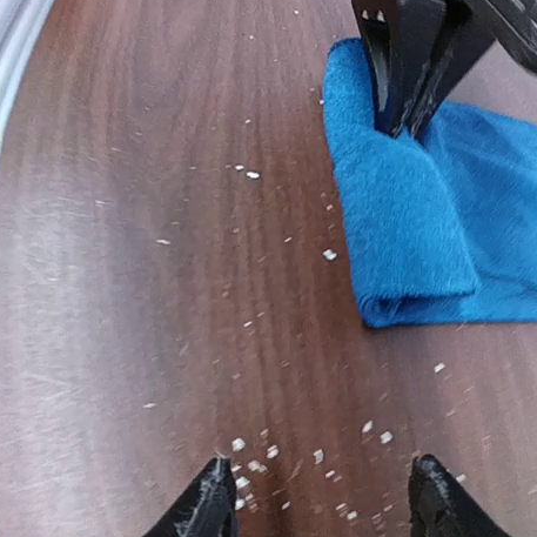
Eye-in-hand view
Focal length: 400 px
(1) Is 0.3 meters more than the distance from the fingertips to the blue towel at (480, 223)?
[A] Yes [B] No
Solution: A
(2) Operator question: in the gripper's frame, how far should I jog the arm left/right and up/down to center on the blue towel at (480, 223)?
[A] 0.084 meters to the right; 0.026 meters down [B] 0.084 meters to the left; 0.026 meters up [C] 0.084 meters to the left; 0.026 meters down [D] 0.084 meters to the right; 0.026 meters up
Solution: D
